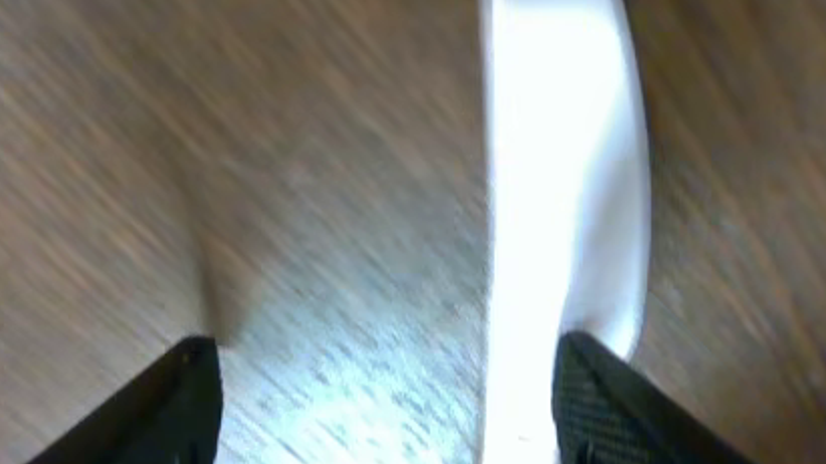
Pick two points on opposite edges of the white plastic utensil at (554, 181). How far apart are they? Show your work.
True size ≈ 2.1 cm
Opposite edges: (489, 182), (647, 181)
Size in pixels = √((647 - 489)² + (182 - 181)²) = 158 px
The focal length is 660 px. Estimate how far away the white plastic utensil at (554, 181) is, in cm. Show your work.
Distance from the camera = focal length · true size / size in pixels = 660 · 2.1 / 158 = 8.8 cm
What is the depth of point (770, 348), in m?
0.100
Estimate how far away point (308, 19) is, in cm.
8.0
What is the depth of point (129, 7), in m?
0.080
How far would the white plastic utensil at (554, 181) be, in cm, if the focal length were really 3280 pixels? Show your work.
Distance from the camera = focal length · true size / size in pixels = 3280 · 2.1 / 158 = 43.6 cm
